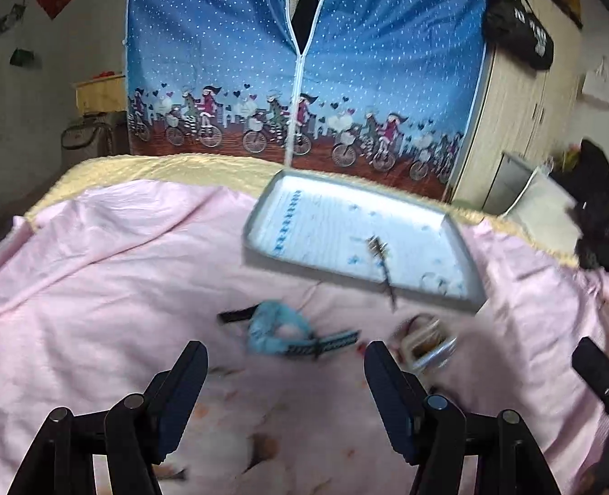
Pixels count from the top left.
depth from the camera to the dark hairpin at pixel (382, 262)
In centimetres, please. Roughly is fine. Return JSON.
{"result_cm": 40}

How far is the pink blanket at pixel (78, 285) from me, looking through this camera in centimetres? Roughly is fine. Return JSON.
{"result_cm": 22}

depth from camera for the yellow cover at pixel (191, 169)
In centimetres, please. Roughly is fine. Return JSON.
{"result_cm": 50}

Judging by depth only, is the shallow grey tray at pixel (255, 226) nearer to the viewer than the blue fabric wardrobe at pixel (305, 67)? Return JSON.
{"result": true}

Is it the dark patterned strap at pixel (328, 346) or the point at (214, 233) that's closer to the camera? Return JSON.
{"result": "dark patterned strap at pixel (328, 346)"}

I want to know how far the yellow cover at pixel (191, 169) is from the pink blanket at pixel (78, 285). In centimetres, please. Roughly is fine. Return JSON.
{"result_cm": 34}

